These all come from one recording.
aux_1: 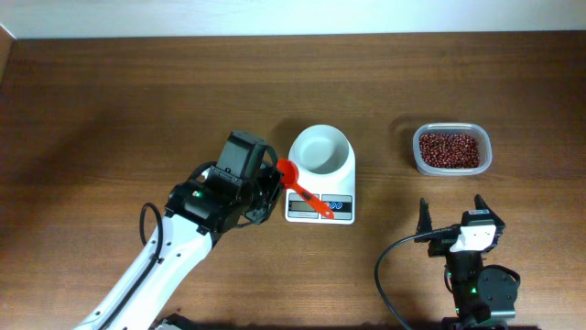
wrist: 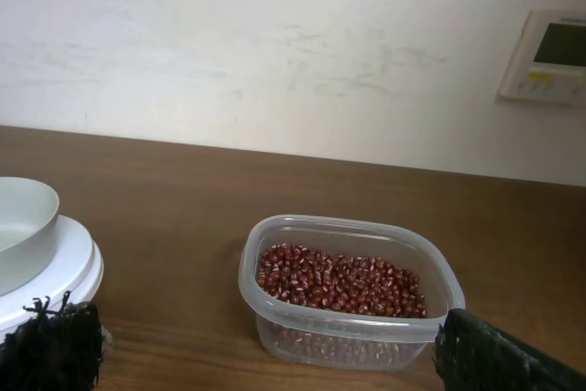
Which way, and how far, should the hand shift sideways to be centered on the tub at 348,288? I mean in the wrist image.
2.3 inches right.
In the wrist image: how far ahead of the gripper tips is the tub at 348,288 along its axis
5.9 inches.
